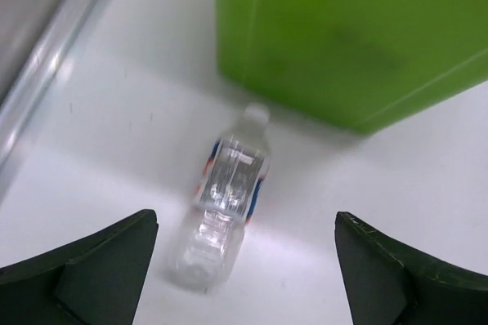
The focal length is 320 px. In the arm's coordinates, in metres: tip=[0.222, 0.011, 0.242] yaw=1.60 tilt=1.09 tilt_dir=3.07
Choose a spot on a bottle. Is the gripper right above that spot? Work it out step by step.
Bottle: at (211, 232)
Where the gripper would land: (216, 232)
Gap right in the image ≈ -0.005 m
Gap up in the image ≈ 0.000 m
Image right, in the arm's axes = (cos(yaw), sin(yaw)) = (cos(1.60), sin(1.60)) = (-0.029, 1.000)
Image up, in the arm's axes = (-sin(yaw), cos(yaw)) = (-1.000, -0.029)
Move = gap right × image right + gap up × image up = -0.005 × (-0.029, 1.000) + 0.000 × (-1.000, -0.029) = (0.000, -0.005) m
New position = tip + move = (0.222, 0.011) + (0.000, -0.005) = (0.222, 0.006) m
Length of the move = √(0.000² + (-0.005)²) = 0.005 m
Lined up (within 0.02 m)? 0.005 < 0.02, so yes
